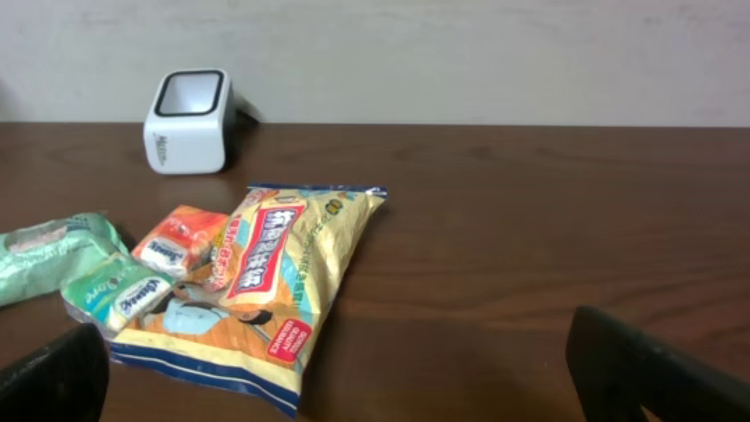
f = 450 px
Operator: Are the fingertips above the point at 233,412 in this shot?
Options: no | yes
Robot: yes
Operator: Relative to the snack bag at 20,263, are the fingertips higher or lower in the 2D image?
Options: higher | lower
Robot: lower
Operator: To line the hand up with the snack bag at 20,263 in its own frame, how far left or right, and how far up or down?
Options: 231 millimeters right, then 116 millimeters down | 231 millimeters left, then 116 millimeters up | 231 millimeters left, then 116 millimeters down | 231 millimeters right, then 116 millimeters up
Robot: 231 millimeters left, then 116 millimeters down
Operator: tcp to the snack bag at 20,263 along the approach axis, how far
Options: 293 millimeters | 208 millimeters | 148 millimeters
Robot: 208 millimeters
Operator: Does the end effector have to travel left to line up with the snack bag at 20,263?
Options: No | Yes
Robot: Yes
